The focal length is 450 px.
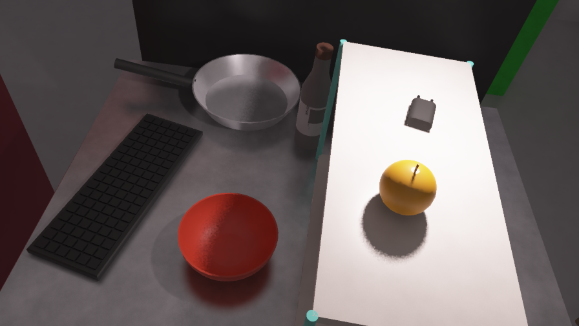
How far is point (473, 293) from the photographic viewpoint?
448mm

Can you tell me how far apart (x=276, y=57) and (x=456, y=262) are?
2.721ft

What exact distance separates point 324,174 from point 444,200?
38.0 centimetres

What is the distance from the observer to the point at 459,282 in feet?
1.491

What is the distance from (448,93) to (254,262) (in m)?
0.402

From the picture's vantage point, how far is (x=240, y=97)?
3.379 feet

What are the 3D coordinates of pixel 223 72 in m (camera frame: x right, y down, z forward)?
(-0.157, -0.213, 1.066)

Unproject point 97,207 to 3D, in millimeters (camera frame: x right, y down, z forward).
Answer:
(-331, 76, 779)

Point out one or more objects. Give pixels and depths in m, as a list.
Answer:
- pan (236,88): 1.048 m
- charger (421,114): 0.595 m
- bowl (227,236): 0.782 m
- bottle (314,99): 0.847 m

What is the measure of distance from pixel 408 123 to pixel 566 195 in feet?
5.827

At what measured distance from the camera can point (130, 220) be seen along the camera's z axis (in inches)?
30.25

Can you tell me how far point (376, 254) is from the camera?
1.529 feet

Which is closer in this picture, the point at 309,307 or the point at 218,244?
the point at 309,307

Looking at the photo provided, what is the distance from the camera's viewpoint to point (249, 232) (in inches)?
30.98

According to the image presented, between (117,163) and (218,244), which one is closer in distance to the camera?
(218,244)

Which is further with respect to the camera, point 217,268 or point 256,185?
point 256,185

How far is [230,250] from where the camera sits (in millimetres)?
764

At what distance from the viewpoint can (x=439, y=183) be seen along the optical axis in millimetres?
541
